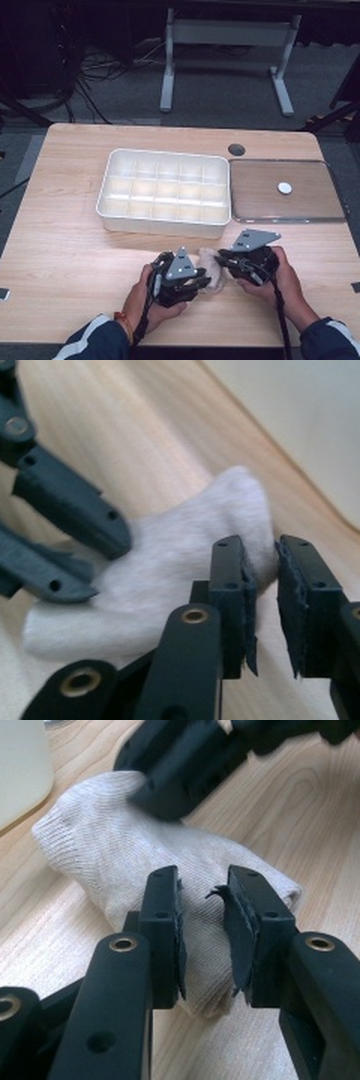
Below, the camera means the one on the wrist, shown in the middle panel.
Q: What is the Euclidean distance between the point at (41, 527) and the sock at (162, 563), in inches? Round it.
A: I get 3 in.
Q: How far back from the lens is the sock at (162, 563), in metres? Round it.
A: 0.10 m, roughly.
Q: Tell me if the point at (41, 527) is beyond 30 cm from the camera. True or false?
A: False.
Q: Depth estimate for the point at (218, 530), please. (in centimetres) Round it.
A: I'd say 10 cm.
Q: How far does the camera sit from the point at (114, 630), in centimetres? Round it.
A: 9 cm from the camera.
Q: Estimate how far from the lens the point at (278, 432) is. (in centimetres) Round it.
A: It's roughly 16 cm from the lens.
